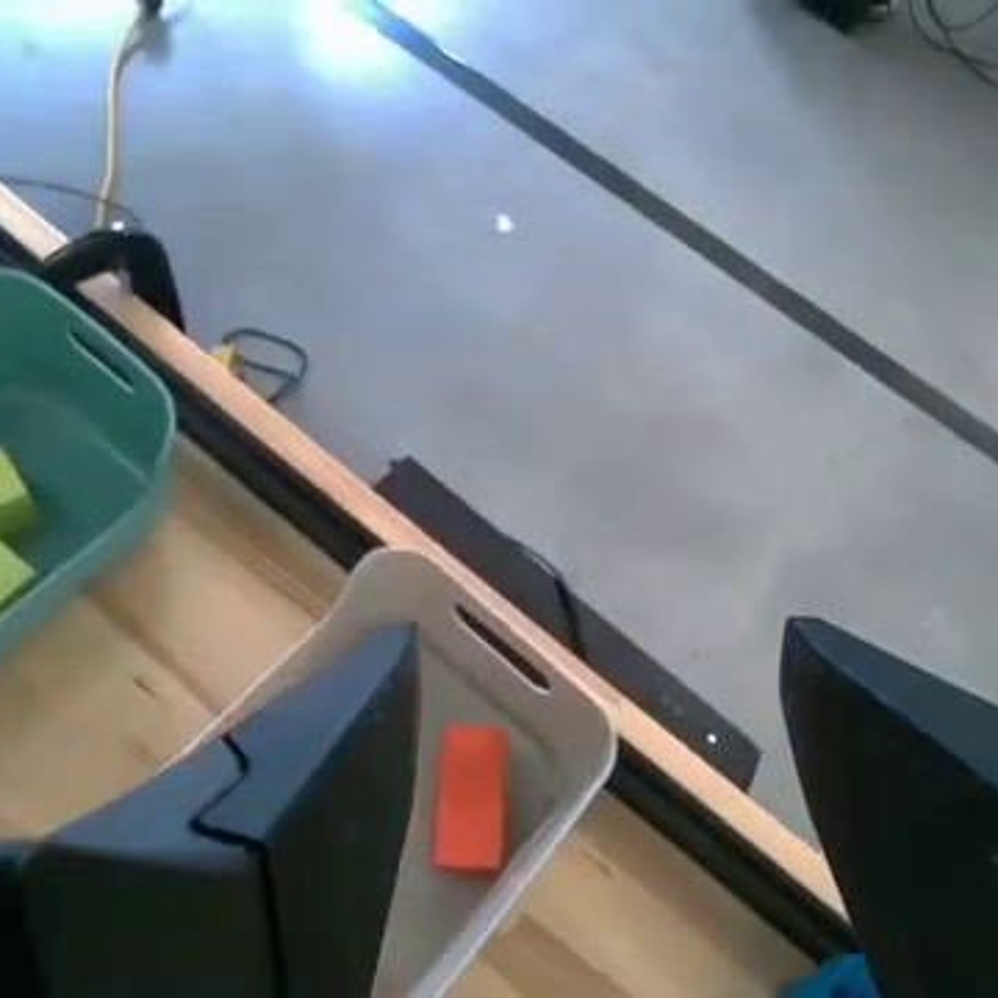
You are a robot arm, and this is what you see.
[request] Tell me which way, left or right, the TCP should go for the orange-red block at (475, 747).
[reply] left
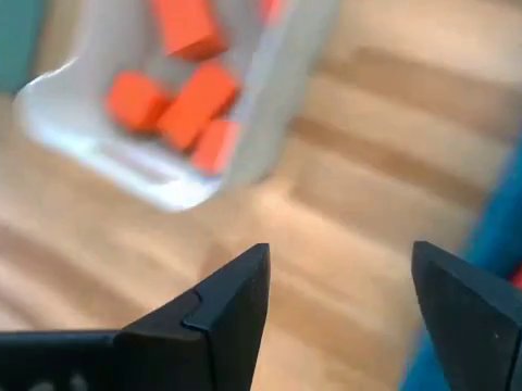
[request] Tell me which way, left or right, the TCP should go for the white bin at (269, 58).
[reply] left
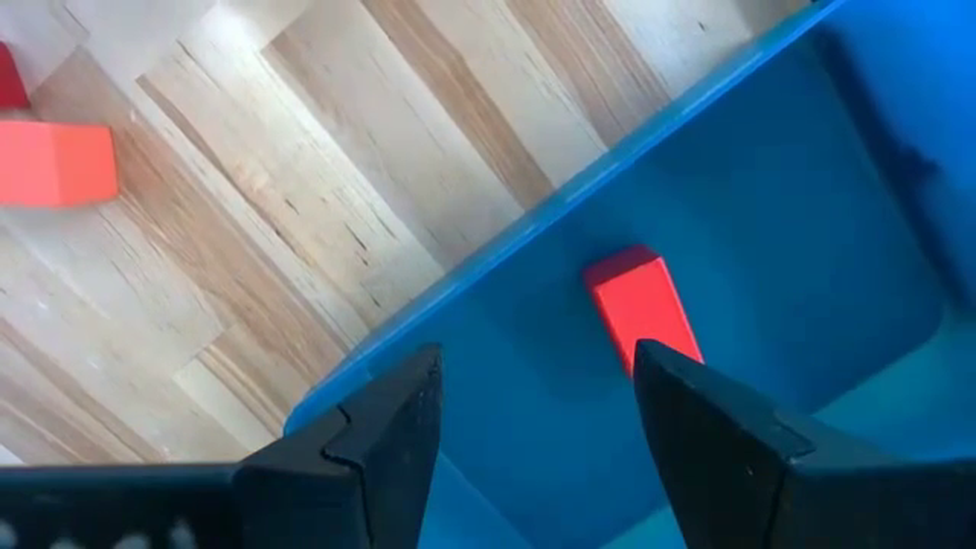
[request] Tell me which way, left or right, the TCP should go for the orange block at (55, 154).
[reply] left
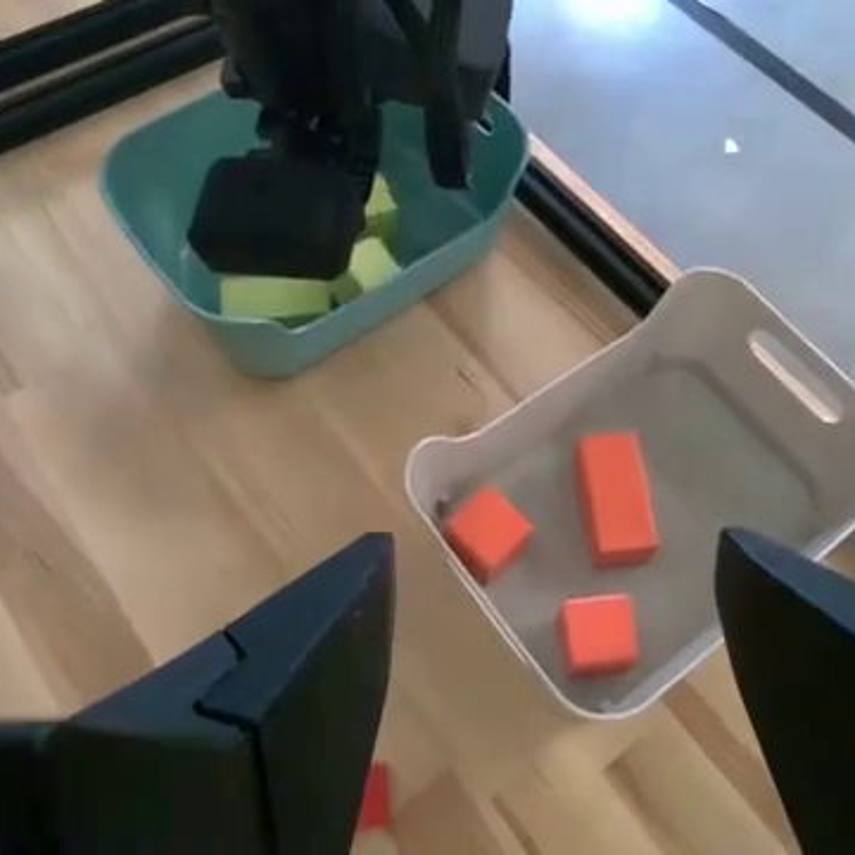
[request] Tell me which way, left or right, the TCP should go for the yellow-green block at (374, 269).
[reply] left
